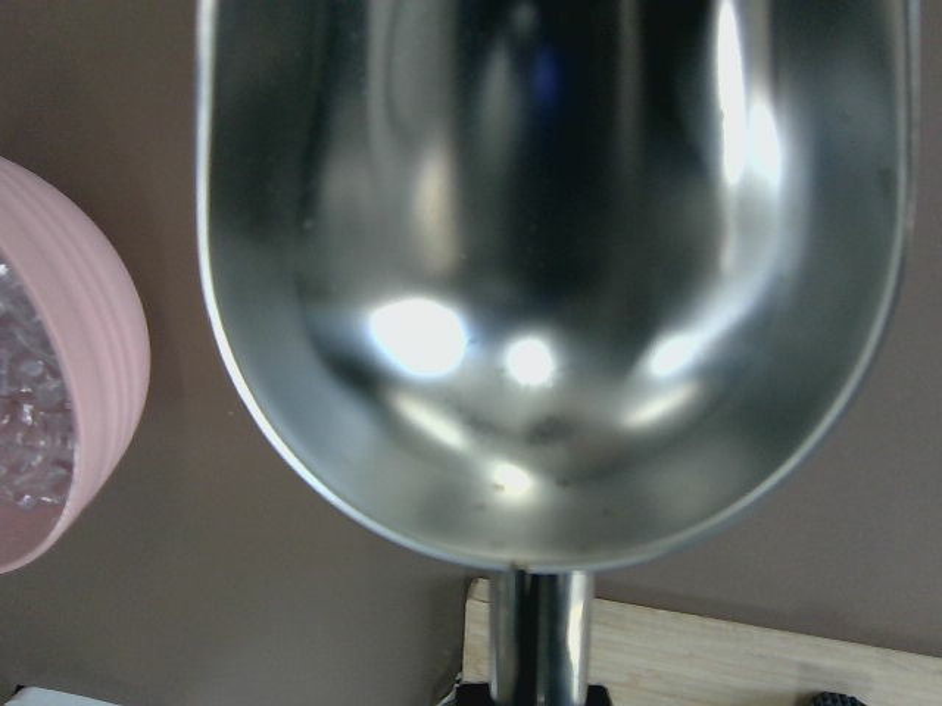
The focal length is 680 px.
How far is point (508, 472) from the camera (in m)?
0.122
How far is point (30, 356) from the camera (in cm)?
31.4
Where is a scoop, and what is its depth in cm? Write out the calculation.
Pixel: (551, 264)
Edges: (222, 352), (872, 352)
Size in pixels = 872 - 222 = 650 px
Real size ~ 12.0 cm
Distance = focal length * real size / size in pixels = 680 * 12.0 / 650 = 12.6 cm
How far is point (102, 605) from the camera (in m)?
0.442
